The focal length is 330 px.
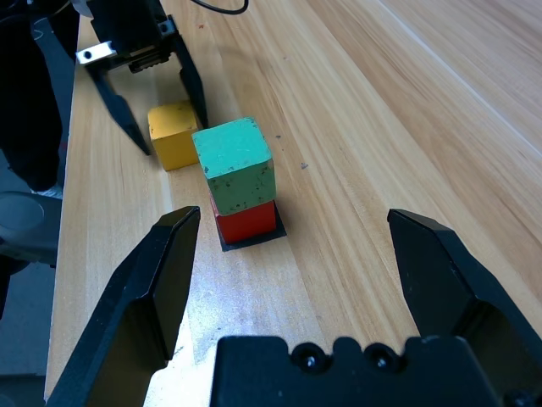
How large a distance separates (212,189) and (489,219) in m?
0.199

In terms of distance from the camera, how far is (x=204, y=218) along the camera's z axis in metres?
0.263

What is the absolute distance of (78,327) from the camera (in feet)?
0.715

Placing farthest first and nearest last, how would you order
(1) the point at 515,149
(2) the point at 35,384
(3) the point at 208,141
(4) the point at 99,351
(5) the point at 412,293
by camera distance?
(2) the point at 35,384 > (1) the point at 515,149 > (3) the point at 208,141 > (5) the point at 412,293 > (4) the point at 99,351

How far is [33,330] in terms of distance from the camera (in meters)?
0.972

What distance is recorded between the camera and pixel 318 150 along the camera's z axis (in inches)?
11.72

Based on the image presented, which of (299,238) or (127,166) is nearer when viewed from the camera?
(299,238)

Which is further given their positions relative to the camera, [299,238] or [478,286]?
[299,238]

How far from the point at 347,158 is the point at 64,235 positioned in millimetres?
241

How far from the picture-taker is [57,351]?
210mm

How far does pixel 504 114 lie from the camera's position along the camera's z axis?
302mm

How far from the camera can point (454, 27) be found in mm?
394

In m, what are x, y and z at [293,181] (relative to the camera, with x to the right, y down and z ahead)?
(0.023, -0.019, 0.279)

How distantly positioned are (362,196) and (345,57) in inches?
7.71

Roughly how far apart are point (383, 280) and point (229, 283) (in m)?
0.104

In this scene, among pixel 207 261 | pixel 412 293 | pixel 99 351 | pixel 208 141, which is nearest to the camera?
pixel 99 351

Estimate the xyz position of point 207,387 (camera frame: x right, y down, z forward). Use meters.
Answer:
(-0.034, 0.107, 0.192)

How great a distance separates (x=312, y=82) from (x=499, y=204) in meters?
0.210

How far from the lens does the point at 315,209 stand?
261mm

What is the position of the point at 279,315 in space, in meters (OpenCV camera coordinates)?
(0.009, 0.072, 0.214)

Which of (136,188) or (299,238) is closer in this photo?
(299,238)

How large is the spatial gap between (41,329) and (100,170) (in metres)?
0.933

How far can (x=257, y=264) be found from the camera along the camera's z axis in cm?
23.7
